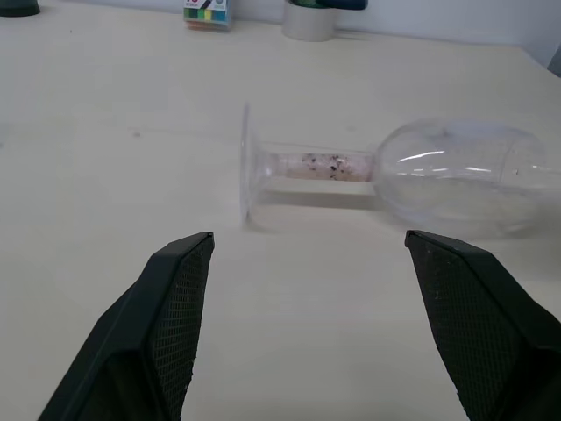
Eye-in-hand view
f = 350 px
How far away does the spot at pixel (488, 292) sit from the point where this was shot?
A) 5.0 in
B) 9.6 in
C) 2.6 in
C)
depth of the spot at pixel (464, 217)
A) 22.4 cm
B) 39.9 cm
A)
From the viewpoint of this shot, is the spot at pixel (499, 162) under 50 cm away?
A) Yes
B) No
A)
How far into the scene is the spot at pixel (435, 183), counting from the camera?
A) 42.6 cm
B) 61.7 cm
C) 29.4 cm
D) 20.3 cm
D)
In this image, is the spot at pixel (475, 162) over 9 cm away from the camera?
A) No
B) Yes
B)
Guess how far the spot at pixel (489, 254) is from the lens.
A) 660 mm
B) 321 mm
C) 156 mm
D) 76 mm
D)
